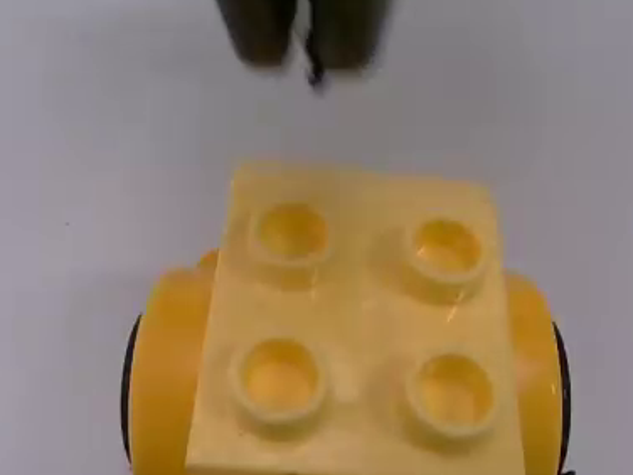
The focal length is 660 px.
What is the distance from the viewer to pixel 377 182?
80 mm

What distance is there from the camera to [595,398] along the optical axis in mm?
111

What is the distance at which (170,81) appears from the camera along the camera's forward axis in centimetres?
17.0

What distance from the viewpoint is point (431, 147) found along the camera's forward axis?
0.493ft

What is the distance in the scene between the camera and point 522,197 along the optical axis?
0.140m

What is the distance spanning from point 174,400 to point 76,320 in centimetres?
5.7

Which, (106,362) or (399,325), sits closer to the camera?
(399,325)

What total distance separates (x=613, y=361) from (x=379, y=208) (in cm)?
6.4

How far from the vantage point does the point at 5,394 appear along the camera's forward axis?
119mm

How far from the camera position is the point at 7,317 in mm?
130

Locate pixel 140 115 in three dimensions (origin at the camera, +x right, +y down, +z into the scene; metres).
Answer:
(-0.043, -0.029, 0.163)

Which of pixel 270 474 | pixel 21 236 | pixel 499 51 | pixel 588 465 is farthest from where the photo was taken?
pixel 499 51

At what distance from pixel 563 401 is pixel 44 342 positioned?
9.5 cm

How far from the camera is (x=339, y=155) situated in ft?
0.494

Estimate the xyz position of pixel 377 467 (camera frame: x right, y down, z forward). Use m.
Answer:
(0.006, 0.023, 0.064)

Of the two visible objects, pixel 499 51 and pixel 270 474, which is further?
pixel 499 51

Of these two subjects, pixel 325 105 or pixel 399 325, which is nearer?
pixel 399 325

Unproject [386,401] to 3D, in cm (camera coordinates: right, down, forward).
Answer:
(0.7, 1.7, 6.7)

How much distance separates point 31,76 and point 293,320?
13.6 cm

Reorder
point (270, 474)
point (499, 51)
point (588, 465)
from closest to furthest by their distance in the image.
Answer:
1. point (270, 474)
2. point (588, 465)
3. point (499, 51)

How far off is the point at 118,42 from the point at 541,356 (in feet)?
0.477

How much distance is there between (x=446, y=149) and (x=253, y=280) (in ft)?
0.289

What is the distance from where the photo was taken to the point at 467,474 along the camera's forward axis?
0.064 metres
